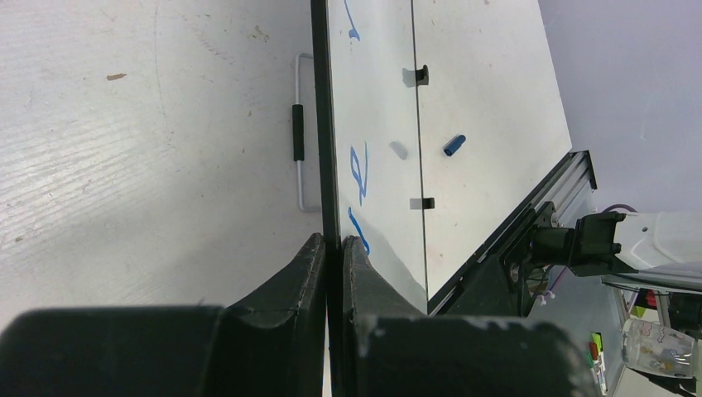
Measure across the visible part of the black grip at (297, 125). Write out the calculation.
Actual span: about 5.2 cm
Endpoints: (297, 104), (299, 159)
Apparent span = sqrt((299 - 297)^2 + (159 - 104)^2) = 55 px
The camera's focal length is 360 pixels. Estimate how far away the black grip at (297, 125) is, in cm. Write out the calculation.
Distance from the camera = focal length * actual span / apparent span = 360 * 5.2 / 55 = 34.0 cm
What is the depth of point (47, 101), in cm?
22.9
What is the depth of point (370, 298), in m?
0.08
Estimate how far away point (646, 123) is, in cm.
66.4
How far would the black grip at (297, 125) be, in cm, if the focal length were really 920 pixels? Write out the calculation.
Distance from the camera = focal length * actual span / apparent span = 920 * 5.2 / 55 = 87.0 cm
